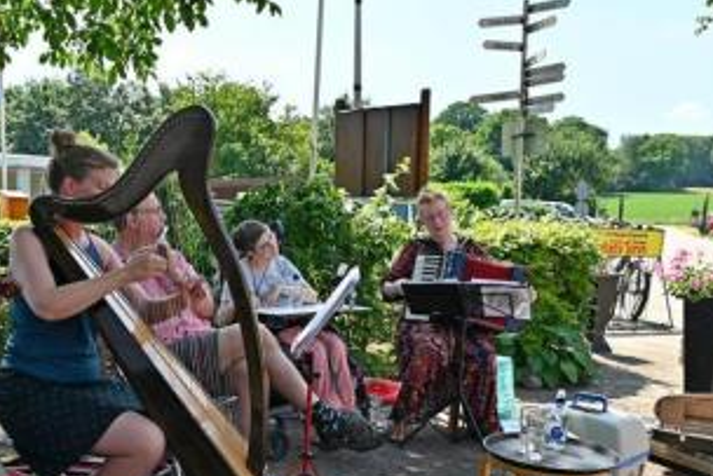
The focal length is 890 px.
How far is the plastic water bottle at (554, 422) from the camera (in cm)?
345.3
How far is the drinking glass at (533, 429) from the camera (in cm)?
346.3
